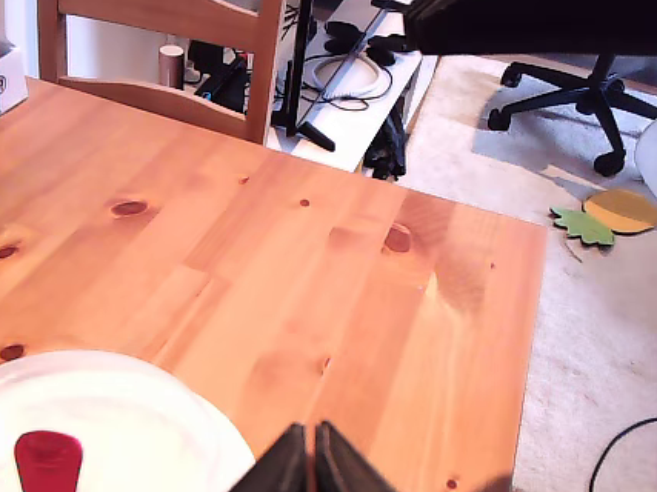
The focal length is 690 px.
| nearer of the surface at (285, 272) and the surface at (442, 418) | the surface at (442, 418) |
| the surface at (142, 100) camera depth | 85.6 cm |
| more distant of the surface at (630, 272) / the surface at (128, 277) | the surface at (630, 272) |
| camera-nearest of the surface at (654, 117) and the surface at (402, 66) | the surface at (402, 66) |
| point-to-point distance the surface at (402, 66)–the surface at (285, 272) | 126.5 cm |
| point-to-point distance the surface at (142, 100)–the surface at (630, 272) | 149.2 cm |
